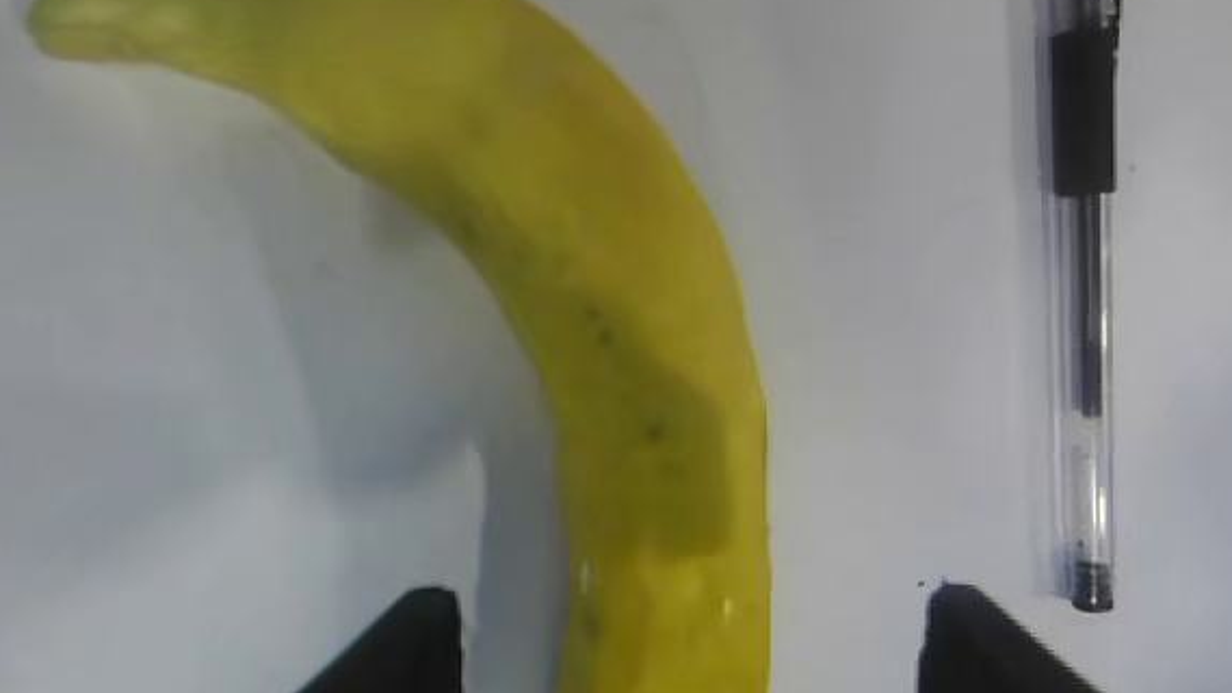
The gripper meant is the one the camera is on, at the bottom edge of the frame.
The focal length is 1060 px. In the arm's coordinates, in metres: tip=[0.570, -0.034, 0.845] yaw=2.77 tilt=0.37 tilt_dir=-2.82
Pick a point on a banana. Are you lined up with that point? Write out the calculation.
Banana: at (628, 395)
Going straight down, the gripper lands at: (625, 573)
Error right in the picture ≈ 0.001 m
Error up in the picture ≈ 0.026 m
Picture right, in the arm's axes = (cos(yaw), sin(yaw)) = (cos(2.77), sin(2.77)) = (-0.932, 0.363)
Picture up, in the arm's axes = (-sin(yaw), cos(yaw)) = (-0.363, -0.932)
Move = error right × picture right + error up × picture up = 0.001 × (-0.932, 0.363) + 0.026 × (-0.363, -0.932) = (-0.010, -0.024) m
Goal = tip + move = (0.570, -0.034) + (-0.010, -0.024) = (0.560, -0.058) m
Length of the move = √((-0.010)² + (-0.024)²) = 0.026 m
Lined up (within 0.02 m)? 0.026 ≥ 0.02, so no
